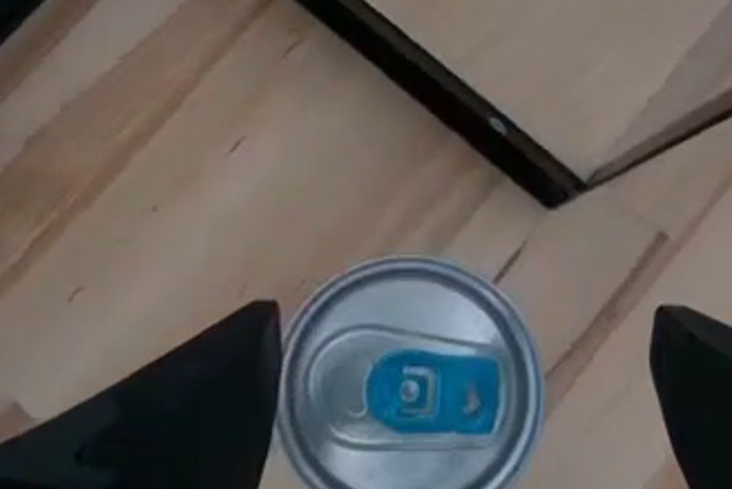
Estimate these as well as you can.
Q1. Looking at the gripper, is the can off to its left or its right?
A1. left

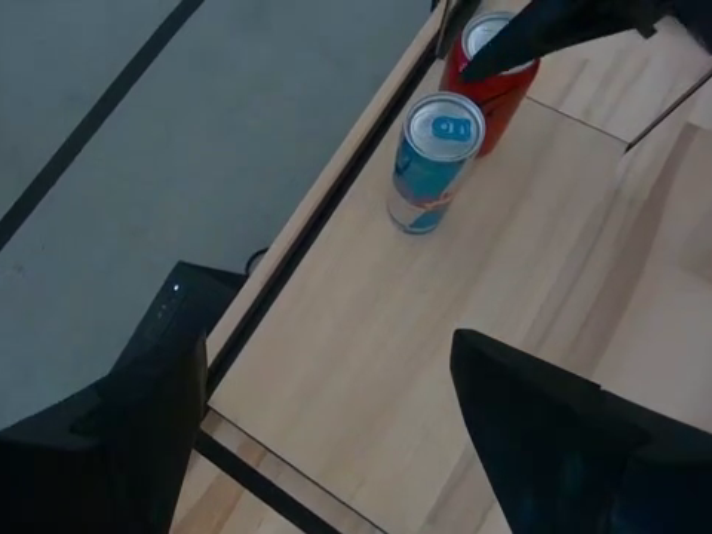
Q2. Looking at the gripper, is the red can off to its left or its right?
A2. right

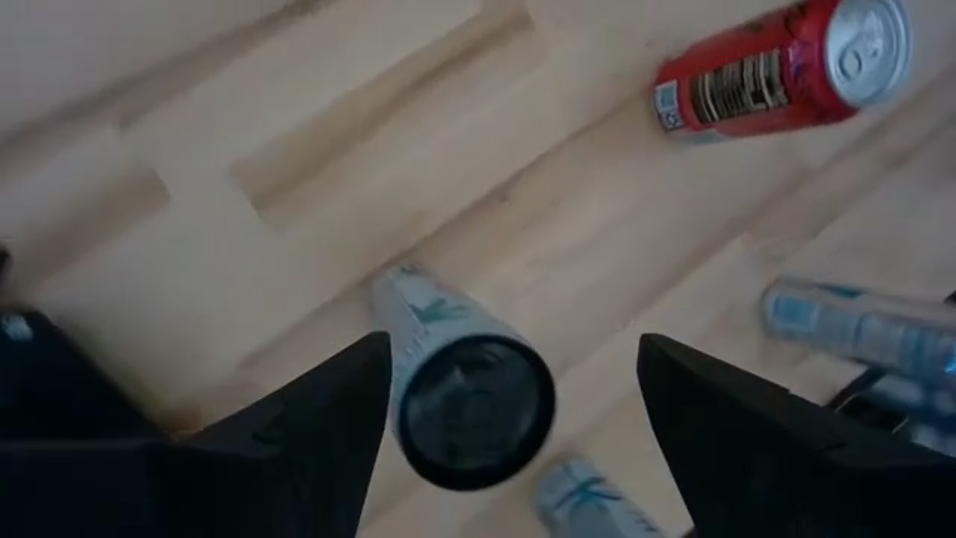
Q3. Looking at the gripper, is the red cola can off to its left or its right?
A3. right

